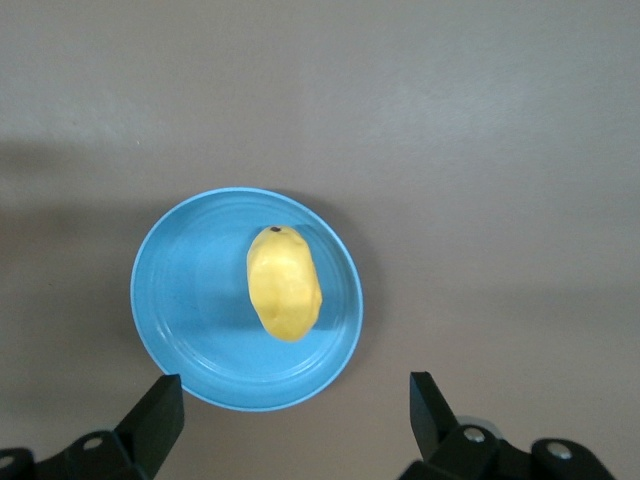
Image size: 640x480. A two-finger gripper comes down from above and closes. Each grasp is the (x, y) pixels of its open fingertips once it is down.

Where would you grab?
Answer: [[245, 288], [331, 271]]

